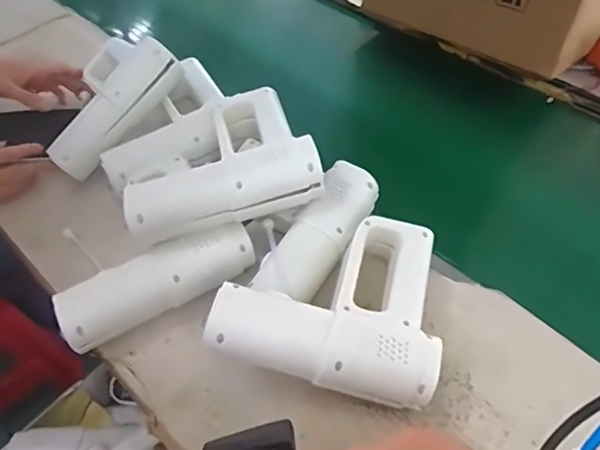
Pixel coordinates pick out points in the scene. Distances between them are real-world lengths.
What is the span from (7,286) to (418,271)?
40.41 inches

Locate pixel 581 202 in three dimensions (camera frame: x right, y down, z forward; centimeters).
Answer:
(52.7, -4.3, 91.9)

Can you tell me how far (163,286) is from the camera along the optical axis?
20.62 inches

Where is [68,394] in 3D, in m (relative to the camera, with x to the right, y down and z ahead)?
(-0.390, 0.286, 0.827)

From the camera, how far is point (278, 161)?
517mm

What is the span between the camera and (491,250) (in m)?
1.030

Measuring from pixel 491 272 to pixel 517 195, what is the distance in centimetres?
17.3

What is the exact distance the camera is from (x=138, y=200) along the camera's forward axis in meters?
0.506

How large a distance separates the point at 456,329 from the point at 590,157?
1.848 ft

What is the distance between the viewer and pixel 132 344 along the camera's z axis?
1.733 feet

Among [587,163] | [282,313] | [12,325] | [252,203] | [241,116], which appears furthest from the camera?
[12,325]

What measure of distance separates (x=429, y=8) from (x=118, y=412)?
2.934 ft

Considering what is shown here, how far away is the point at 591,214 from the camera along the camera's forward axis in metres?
0.916

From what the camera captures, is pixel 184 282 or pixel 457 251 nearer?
pixel 184 282

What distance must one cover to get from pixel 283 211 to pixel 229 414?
0.224 meters

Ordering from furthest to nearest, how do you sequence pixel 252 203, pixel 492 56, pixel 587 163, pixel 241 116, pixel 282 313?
pixel 587 163 → pixel 492 56 → pixel 241 116 → pixel 252 203 → pixel 282 313

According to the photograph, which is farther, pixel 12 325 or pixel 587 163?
pixel 12 325

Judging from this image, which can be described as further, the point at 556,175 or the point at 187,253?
the point at 556,175

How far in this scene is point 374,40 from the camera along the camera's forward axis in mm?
1006

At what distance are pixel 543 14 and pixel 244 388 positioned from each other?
0.641 m

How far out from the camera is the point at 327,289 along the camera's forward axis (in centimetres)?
54.2

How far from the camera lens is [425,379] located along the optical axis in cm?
43.2

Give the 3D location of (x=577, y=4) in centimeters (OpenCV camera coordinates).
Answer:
(37.3, -29.7, 66.1)
